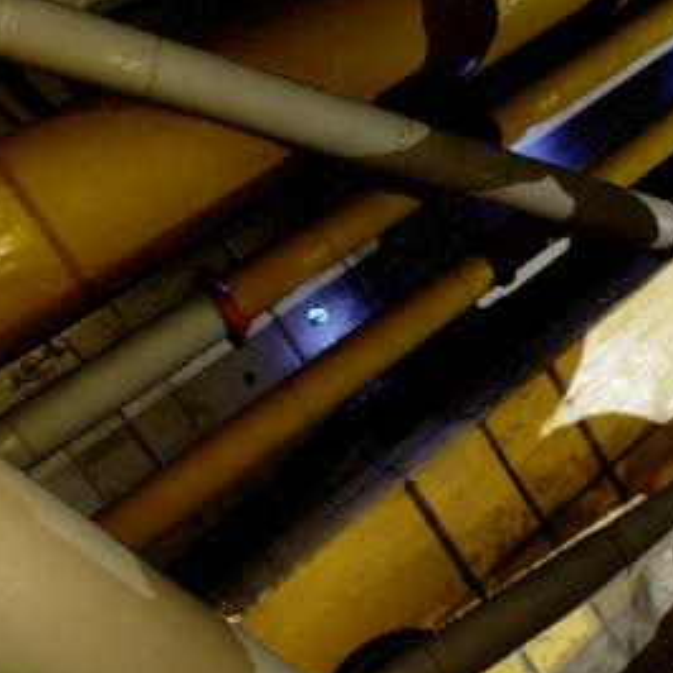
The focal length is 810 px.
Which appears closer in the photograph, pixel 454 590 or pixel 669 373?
pixel 454 590

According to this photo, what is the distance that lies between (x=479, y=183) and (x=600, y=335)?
46.8 inches

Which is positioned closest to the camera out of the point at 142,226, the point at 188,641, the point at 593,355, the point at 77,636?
the point at 77,636

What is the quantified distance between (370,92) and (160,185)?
100 centimetres

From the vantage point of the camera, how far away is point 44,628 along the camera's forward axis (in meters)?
2.11

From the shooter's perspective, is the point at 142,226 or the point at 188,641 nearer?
the point at 188,641

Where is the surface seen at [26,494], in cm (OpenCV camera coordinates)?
(-81, 42, 223)

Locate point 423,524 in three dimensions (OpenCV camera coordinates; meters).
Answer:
(0.42, 0.89, 3.77)

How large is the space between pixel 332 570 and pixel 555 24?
2.95 m

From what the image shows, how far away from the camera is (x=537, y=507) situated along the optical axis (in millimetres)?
3969

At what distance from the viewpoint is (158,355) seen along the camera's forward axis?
3436 mm

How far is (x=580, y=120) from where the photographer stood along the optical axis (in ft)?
15.1

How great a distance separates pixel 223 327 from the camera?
3546 millimetres

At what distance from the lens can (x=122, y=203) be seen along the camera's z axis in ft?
10.2

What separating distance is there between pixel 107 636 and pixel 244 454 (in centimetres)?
142

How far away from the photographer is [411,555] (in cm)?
375

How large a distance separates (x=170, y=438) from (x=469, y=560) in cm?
153

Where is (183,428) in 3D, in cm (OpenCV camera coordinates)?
(-70, 44, 388)

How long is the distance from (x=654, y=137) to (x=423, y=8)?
158cm

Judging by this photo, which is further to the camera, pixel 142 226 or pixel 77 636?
pixel 142 226

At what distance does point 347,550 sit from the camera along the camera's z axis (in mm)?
3655

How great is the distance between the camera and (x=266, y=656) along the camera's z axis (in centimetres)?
247

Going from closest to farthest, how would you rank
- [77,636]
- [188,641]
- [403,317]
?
[77,636]
[188,641]
[403,317]
